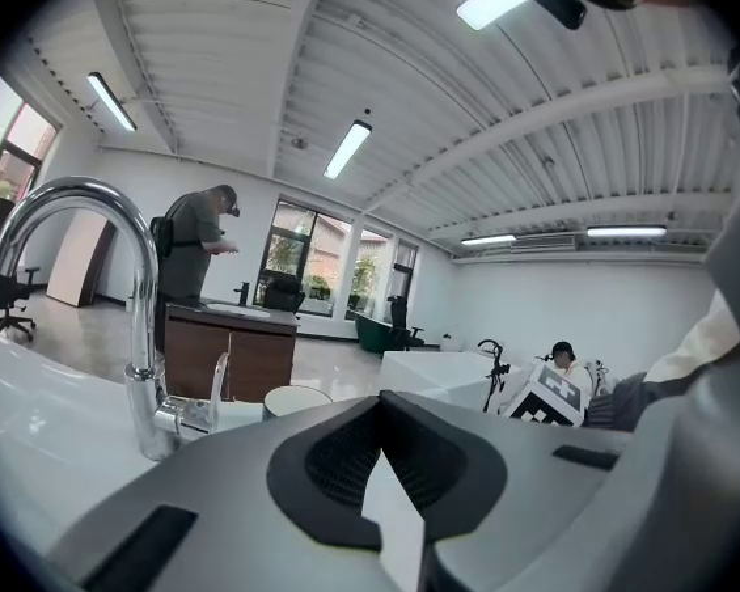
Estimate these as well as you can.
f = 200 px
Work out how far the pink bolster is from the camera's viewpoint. This image doesn't seem to have a pink bolster in it.
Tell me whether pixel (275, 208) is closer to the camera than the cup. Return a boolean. False
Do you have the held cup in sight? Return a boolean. False
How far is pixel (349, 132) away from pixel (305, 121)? 0.68 m.
